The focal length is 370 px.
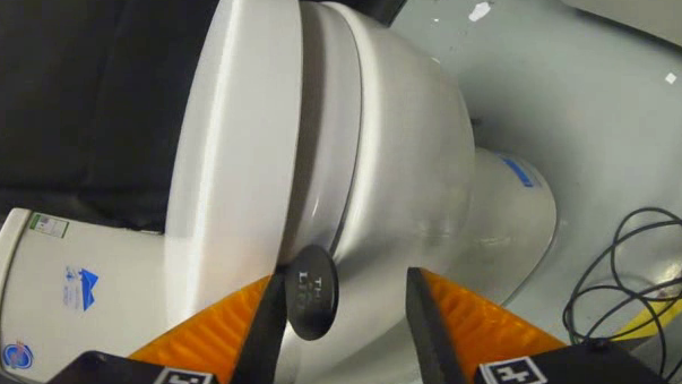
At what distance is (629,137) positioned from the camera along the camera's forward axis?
34.1 cm

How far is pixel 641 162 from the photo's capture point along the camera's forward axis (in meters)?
0.33

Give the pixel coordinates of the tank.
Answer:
(61,289)

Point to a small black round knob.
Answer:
(311,292)

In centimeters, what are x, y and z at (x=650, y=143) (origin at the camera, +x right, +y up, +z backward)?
(36.1, 4.5, -31.7)

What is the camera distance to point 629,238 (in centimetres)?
32.3

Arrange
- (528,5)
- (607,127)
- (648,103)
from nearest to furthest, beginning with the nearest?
1. (648,103)
2. (607,127)
3. (528,5)

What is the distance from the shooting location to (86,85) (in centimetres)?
74.6

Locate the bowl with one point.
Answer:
[416,163]

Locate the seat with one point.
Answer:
[331, 119]

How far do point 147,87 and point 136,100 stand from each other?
0.06 meters

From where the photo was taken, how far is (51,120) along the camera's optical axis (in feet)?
2.52

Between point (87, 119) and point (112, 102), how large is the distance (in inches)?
3.94

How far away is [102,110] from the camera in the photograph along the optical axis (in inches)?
32.41

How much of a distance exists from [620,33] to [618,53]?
3.4 cm

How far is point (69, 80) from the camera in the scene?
70.9 cm

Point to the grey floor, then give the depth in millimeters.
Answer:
(592, 96), 379 millimeters

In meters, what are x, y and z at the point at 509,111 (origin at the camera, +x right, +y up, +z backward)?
(0.244, 0.125, -0.483)

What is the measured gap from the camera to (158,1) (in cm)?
65.4

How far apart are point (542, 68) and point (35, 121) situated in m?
1.16

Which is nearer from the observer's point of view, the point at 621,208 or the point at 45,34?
the point at 621,208

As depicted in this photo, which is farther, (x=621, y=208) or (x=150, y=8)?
(x=150, y=8)
